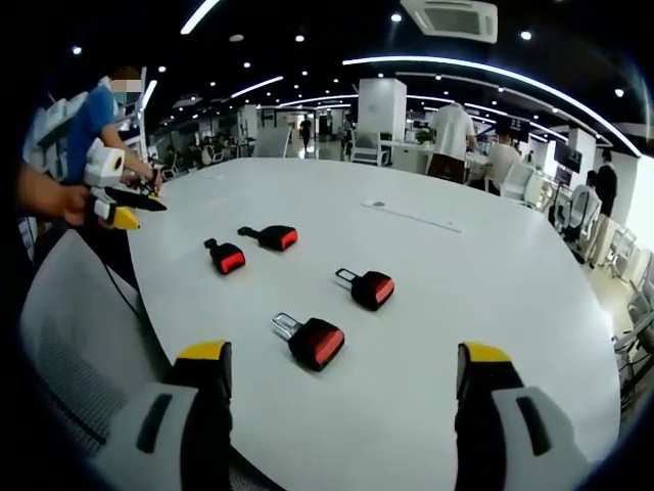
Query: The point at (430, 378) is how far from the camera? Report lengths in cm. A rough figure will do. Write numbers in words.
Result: Nineteen centimetres.
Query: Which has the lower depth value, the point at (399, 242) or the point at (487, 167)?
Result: The point at (399, 242).
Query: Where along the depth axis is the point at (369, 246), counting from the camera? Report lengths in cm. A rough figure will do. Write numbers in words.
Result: Forty-two centimetres.
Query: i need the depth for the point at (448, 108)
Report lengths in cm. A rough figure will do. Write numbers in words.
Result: Two hundred centimetres.
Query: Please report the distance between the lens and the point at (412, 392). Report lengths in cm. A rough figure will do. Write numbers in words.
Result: Eighteen centimetres.
